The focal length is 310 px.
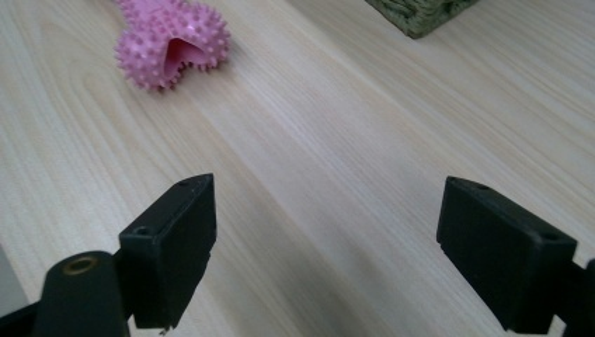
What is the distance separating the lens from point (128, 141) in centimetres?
15.7

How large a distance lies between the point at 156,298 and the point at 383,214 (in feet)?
0.35

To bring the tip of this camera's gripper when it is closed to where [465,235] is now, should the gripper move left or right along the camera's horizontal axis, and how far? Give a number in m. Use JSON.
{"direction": "right", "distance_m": 0.037}

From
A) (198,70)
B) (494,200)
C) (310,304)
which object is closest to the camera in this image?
(494,200)

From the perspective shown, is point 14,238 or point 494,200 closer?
point 494,200

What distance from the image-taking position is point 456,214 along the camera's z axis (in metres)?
0.09

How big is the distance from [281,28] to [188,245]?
0.512 ft

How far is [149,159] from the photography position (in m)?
0.15

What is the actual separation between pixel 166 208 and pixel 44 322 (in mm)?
31

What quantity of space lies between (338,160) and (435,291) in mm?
73

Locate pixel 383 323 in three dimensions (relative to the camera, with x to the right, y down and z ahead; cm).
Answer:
(3.6, 6.5, 12.7)

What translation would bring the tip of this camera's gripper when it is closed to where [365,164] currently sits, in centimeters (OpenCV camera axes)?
(2.6, -0.8, 4.3)

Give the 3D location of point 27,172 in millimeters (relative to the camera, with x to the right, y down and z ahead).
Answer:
(-134, 2, 150)

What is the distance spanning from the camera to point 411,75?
0.582 feet

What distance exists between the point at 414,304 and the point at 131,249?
0.382ft

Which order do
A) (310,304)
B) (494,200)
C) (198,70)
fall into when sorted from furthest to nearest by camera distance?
(198,70) → (310,304) → (494,200)

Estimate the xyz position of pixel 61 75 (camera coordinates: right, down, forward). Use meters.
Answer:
(-0.134, -0.053, 0.172)

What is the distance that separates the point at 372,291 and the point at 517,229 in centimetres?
7.9

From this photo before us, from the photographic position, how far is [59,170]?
0.493ft

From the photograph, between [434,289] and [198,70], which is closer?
[434,289]

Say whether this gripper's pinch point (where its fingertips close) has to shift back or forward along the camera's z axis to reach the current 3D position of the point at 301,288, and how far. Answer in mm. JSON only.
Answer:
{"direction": "forward", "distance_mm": 20}

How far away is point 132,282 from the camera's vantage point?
0.06 m

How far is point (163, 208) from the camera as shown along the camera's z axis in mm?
73

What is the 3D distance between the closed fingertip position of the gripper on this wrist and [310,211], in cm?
3.6

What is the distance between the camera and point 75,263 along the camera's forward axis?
0.06 meters

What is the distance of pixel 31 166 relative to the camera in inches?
5.95
